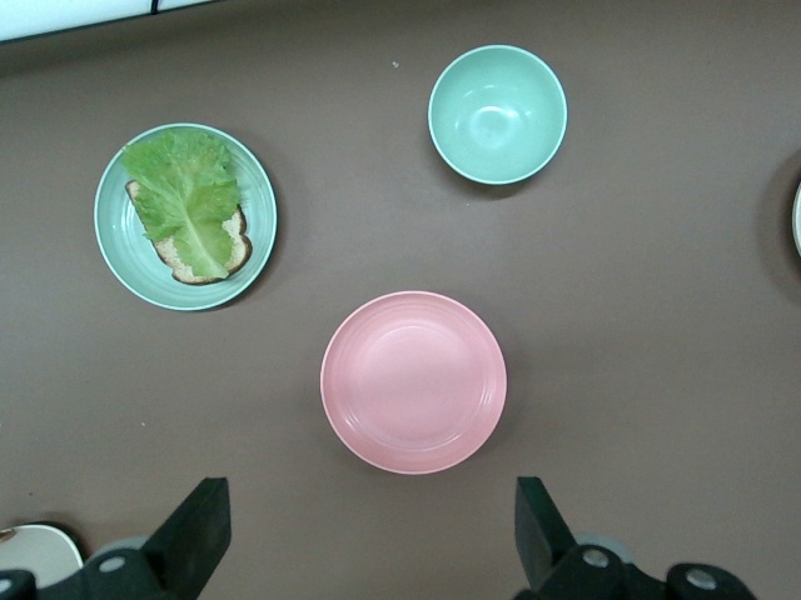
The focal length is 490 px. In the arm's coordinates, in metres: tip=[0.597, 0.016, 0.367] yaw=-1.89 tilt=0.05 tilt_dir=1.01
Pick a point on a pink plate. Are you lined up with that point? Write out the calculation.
Pink plate: pixel (413, 378)
Where the gripper would land: (411, 336)
Gap right in the picture ≈ 0.002 m
Gap up in the picture ≈ -0.047 m
Picture right, in the arm's axes = (cos(yaw), sin(yaw)) = (cos(-1.89), sin(-1.89)) = (-0.314, -0.949)
Picture up, in the arm's axes = (-sin(yaw), cos(yaw)) = (0.949, -0.314)
Move = gap right · picture right + gap up · picture up = 0.002 · (-0.314, -0.949) + (-0.047) · (0.949, -0.314) = (-0.045, 0.013) m
New position = tip + move = (0.597, 0.016) + (-0.045, 0.013) = (0.552, 0.029) m
Length of the move = √((-0.045)² + 0.013²) = 0.047 m
Lined up (within 0.02 m)? 0.047 ≥ 0.02, so no
